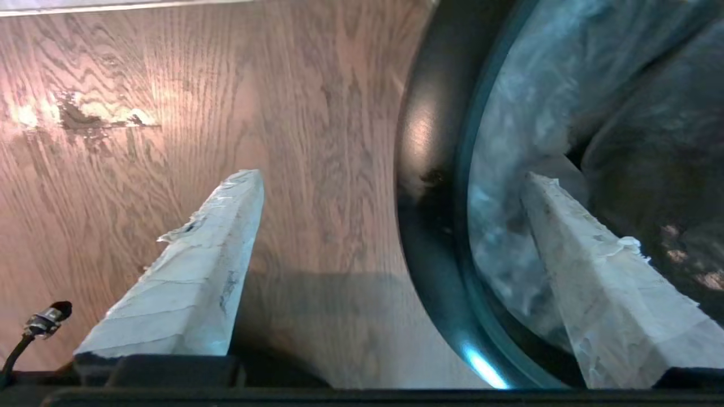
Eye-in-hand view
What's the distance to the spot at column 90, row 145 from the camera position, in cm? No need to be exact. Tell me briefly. The distance between the lens and the spot at column 90, row 145 is 47 centimeters.
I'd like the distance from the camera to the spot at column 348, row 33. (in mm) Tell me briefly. Looking through the camera, the spot at column 348, row 33 is about 399 millimeters away.
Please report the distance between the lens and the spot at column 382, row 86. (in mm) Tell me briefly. The spot at column 382, row 86 appears at a camera distance of 415 millimeters.
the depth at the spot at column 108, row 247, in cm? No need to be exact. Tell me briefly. The camera is separated from the spot at column 108, row 247 by 54 centimeters.
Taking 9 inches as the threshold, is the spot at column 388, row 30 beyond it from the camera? Yes
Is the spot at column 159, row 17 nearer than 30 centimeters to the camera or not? No
